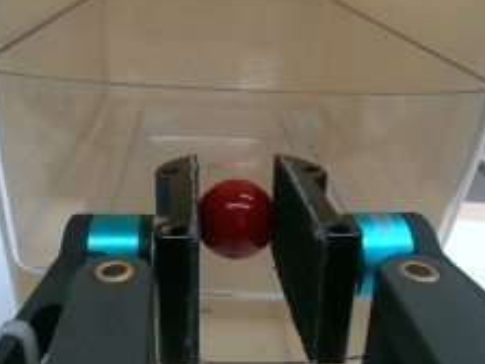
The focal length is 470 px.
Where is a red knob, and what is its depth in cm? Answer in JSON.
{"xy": [232, 215], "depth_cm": 9.2}
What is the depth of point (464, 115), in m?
0.114
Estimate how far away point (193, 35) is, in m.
0.252
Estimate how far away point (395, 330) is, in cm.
6.2
